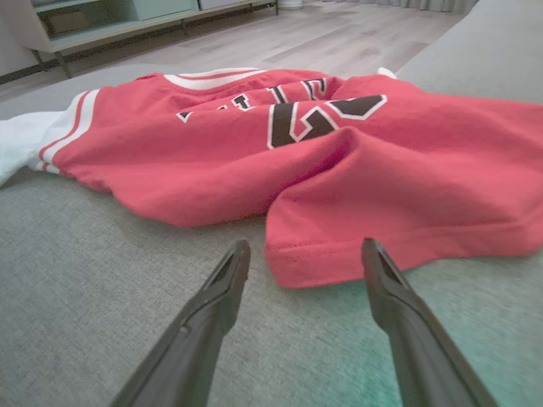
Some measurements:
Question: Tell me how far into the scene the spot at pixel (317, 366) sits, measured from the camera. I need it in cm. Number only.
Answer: 10.6

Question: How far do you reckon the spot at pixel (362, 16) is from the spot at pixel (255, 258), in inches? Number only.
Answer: 118.5

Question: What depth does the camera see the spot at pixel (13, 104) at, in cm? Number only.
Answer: 39.1

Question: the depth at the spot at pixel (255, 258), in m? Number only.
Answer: 0.147

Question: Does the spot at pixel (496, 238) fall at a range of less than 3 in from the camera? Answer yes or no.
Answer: no

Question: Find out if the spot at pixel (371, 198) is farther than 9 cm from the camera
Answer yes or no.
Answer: yes

